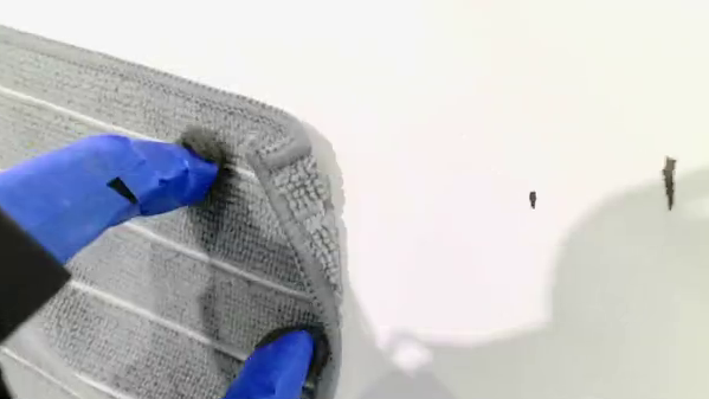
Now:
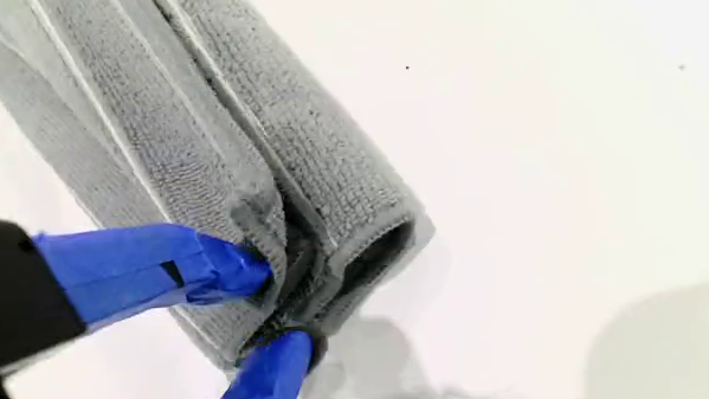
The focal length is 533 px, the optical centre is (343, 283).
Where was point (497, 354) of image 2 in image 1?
out of view
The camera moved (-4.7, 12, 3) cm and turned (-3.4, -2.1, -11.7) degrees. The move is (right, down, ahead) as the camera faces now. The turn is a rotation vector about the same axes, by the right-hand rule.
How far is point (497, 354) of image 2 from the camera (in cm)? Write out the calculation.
Same point in image 1: out of view, so can't triangulate
Estimated depth ≈ 13.7 cm
